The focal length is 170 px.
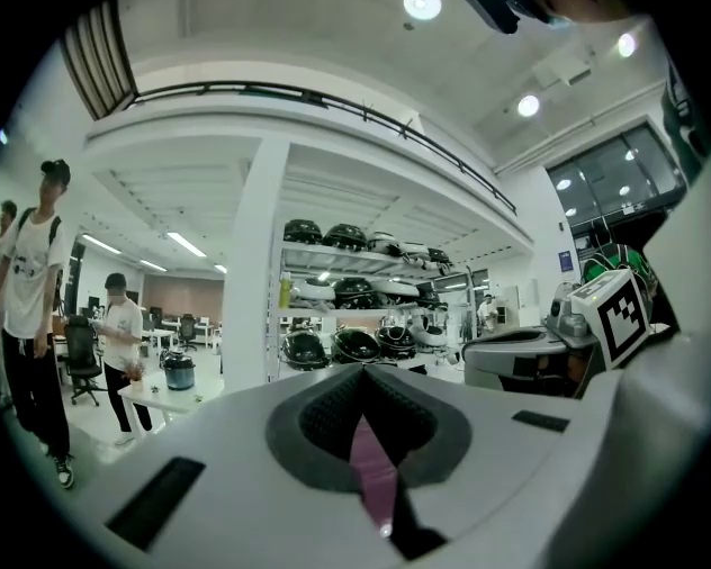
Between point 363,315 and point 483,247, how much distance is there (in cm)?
419.2

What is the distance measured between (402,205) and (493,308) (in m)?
3.703

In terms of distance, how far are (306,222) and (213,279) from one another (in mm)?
5843

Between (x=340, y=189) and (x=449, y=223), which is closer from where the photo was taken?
(x=340, y=189)

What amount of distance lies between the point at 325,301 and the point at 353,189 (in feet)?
5.066

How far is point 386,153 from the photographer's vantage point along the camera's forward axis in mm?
1333

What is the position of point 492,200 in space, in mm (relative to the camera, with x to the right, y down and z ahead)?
(2042, -1252, 1956)

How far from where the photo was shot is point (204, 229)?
2.518 m

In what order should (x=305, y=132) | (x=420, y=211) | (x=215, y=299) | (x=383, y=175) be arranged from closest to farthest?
(x=305, y=132) → (x=383, y=175) → (x=420, y=211) → (x=215, y=299)

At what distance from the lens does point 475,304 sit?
5.423ft

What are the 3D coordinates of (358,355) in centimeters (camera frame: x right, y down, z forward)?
(1.9, 52.1, 118.3)

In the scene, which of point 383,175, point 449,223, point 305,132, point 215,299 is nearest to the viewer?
point 305,132

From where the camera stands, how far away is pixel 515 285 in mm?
3218

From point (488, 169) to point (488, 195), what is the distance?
271.1 cm

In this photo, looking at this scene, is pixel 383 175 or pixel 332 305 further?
pixel 383 175

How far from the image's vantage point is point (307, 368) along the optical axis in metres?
1.063

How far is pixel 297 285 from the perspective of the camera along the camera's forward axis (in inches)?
45.21

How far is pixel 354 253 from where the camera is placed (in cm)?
118.7

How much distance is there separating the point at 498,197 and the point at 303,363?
15.535 feet

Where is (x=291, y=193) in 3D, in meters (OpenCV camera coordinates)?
(-0.827, -1.170, 1.969)

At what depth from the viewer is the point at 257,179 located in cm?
86.8

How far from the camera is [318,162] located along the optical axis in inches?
47.78

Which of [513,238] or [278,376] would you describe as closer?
[278,376]
